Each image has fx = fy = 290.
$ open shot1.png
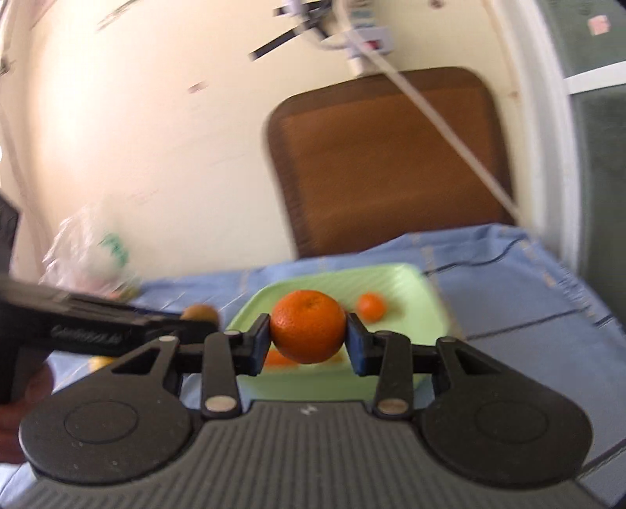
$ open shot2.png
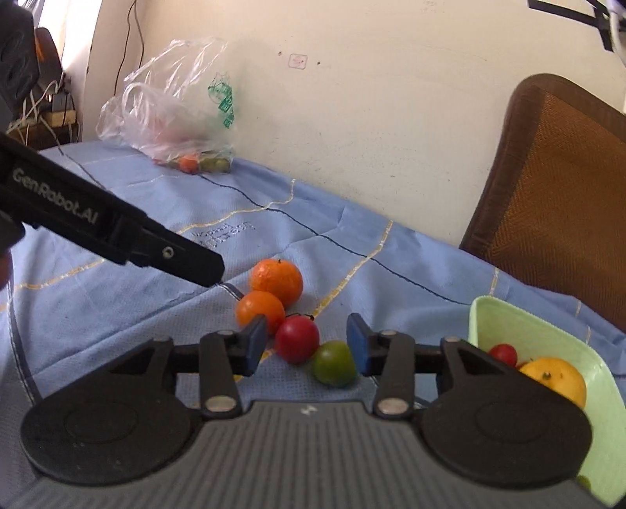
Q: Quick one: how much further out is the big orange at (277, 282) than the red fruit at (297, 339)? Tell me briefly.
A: My estimate is 3.7 centimetres.
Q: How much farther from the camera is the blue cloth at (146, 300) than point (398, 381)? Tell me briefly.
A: That's about 11.9 centimetres.
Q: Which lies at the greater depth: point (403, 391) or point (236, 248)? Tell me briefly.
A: I'd go with point (236, 248).
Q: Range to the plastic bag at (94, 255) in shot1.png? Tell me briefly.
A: About 57.3 centimetres.
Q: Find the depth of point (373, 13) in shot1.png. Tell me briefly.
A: Roughly 35.5 centimetres from the viewpoint.
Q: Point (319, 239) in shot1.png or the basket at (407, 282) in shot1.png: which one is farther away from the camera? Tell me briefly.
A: Point (319, 239) in shot1.png is the farther one.
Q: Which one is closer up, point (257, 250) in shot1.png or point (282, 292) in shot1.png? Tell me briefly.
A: Pretty sure it's point (282, 292) in shot1.png.
